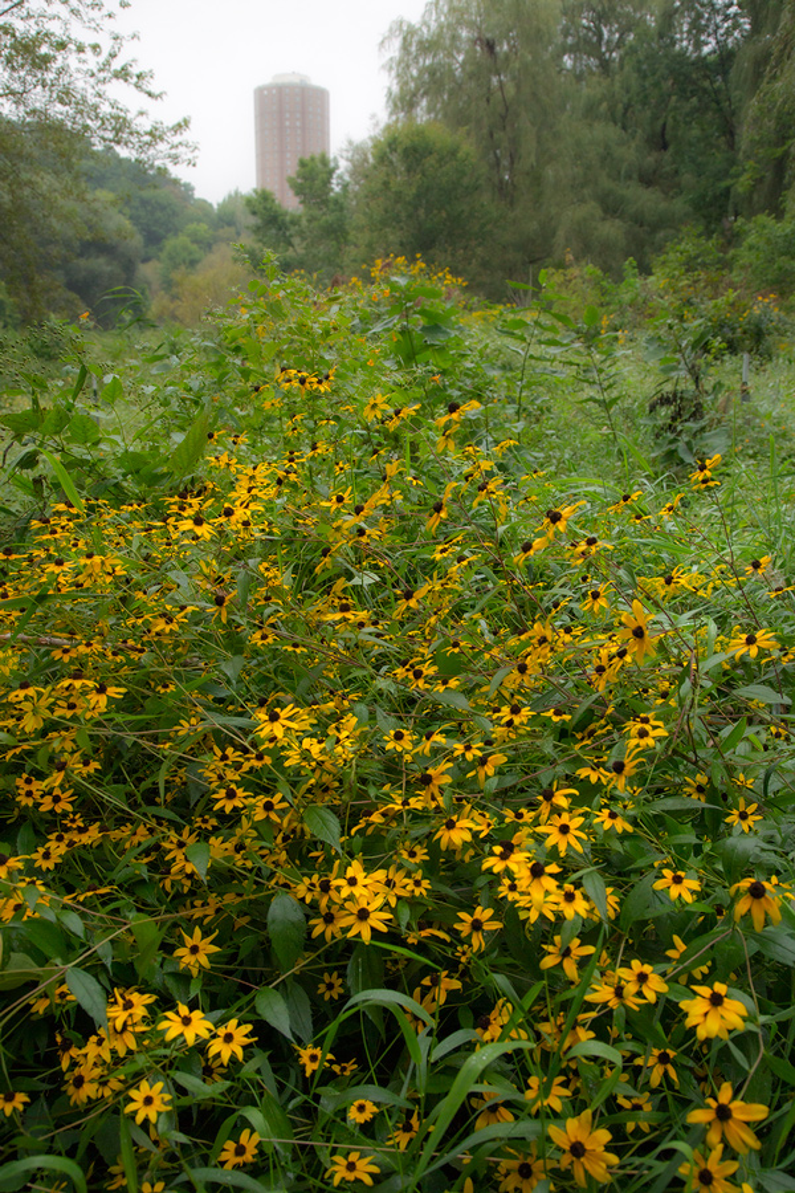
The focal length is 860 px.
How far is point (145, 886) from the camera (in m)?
0.734
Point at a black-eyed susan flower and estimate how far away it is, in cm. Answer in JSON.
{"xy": [730, 1120], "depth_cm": 62.4}
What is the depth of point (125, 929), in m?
0.701
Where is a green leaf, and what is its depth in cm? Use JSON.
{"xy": [461, 1094], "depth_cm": 63.8}
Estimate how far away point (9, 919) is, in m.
0.682
